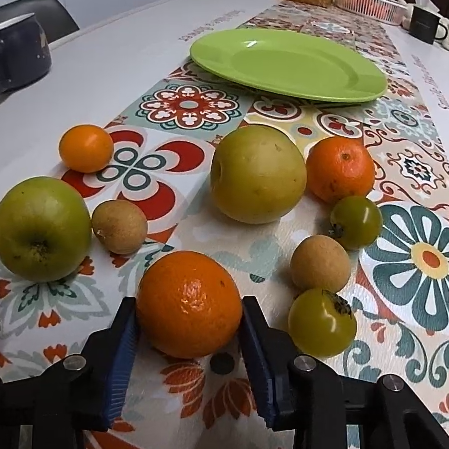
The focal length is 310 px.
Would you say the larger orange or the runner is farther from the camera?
From the camera's viewpoint, the farther of the larger orange and the runner is the runner.
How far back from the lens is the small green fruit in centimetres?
The photo places the small green fruit at a depth of 10.3 cm.
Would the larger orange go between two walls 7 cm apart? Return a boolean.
true
